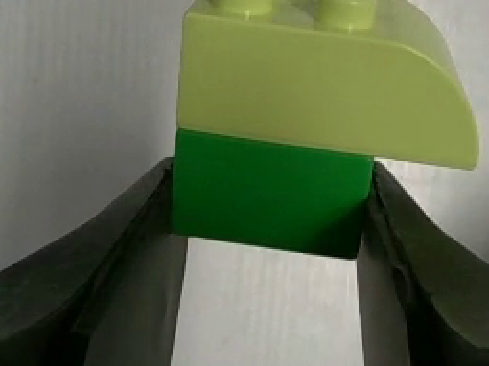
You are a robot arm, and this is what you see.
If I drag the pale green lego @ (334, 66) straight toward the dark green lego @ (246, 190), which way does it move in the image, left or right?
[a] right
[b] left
[b]
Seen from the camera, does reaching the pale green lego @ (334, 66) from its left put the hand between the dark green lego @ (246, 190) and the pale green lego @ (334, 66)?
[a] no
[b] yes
[b]
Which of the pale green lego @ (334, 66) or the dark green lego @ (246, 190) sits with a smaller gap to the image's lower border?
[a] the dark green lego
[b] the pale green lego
[a]
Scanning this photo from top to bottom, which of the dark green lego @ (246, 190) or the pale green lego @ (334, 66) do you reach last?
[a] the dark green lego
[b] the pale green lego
[a]
